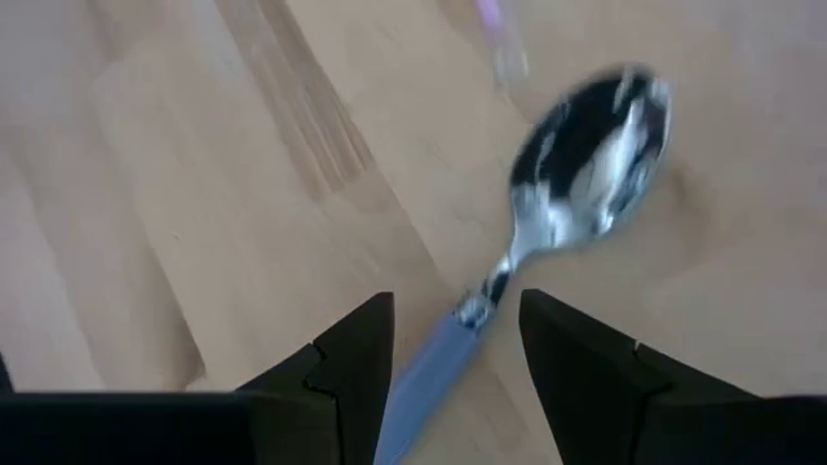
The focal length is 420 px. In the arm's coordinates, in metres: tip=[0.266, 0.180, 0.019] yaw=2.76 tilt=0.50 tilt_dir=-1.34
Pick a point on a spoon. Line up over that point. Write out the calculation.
Spoon: pixel (567, 181)
Going straight down, the gripper lands at: (469, 296)
Gap right in the picture ≈ 0.029 m
Gap up in the picture ≈ 0.033 m
Picture right, in the arm's axes = (cos(yaw), sin(yaw)) = (cos(2.76), sin(2.76)) = (-0.928, 0.372)
Picture up, in the arm's axes = (-sin(yaw), cos(yaw)) = (-0.372, -0.928)
Move = gap right × picture right + gap up × picture up = 0.029 × (-0.928, 0.372) + 0.033 × (-0.372, -0.928) = (-0.039, -0.020) m
New position = tip + move = (0.266, 0.180) + (-0.039, -0.020) = (0.227, 0.160) m
Length of the move = √((-0.039)² + (-0.020)²) = 0.044 m
Lined up before moving (within 0.02 m)? 0.044 ≥ 0.02, so no
